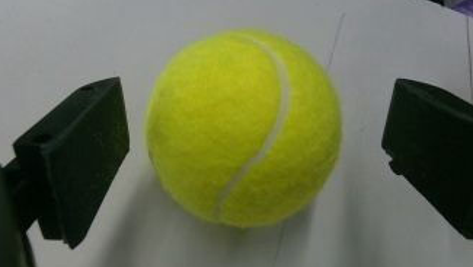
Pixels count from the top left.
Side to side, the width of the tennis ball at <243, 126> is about 60 mm.
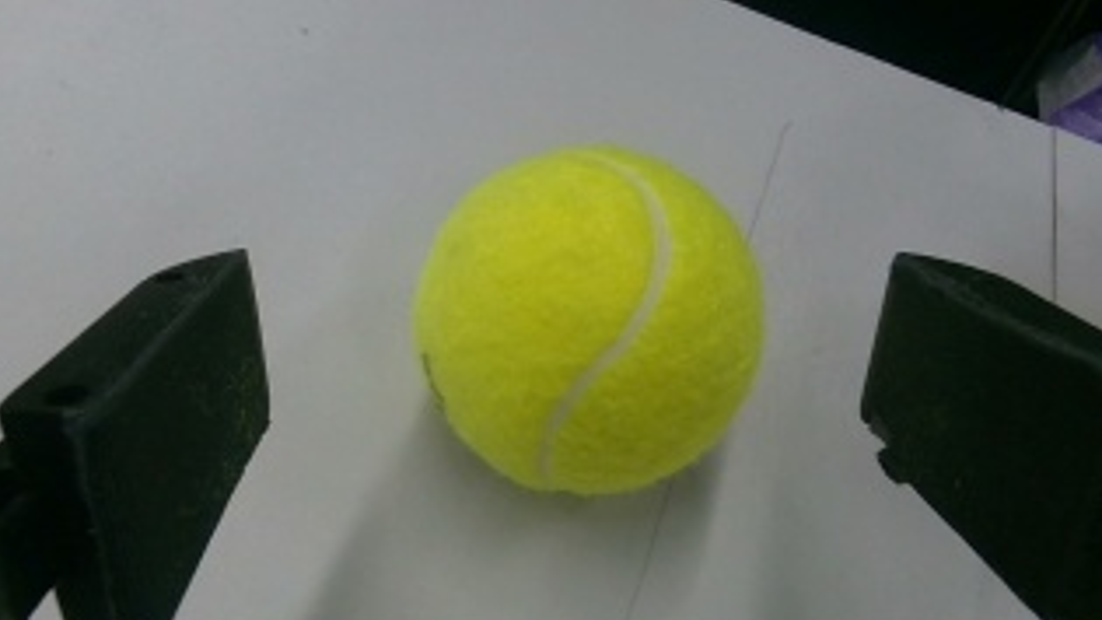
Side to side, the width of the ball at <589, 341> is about 61 mm.
